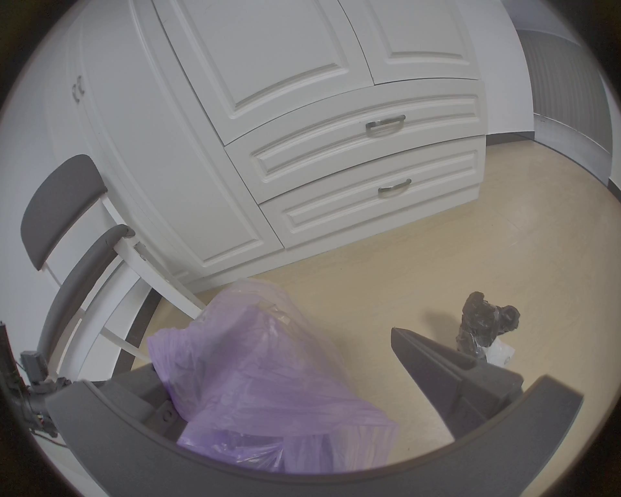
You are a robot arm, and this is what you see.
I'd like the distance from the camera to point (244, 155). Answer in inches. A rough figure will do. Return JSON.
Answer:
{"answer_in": 15}
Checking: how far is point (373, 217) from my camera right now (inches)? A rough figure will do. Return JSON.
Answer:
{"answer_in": 20}
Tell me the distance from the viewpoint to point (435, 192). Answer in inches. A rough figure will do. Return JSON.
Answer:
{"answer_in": 18}
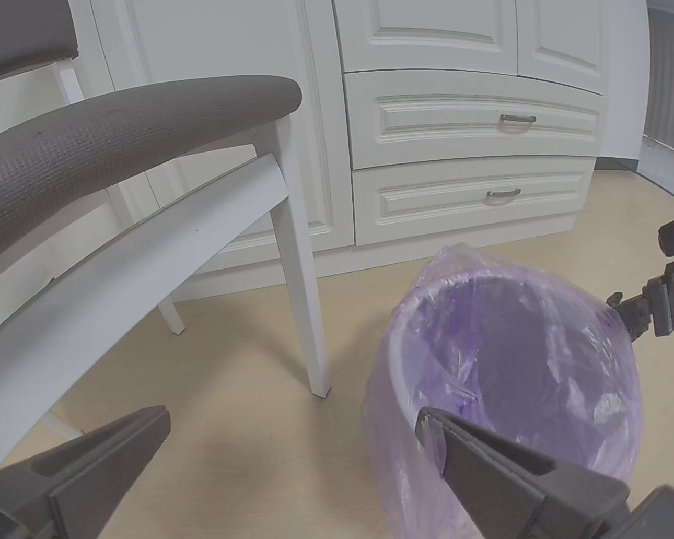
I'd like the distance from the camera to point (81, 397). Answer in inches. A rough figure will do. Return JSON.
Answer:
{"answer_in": 16}
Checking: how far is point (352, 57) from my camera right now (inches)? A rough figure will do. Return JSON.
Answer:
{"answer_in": 16}
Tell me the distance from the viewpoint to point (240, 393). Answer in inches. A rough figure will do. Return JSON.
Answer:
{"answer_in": 17}
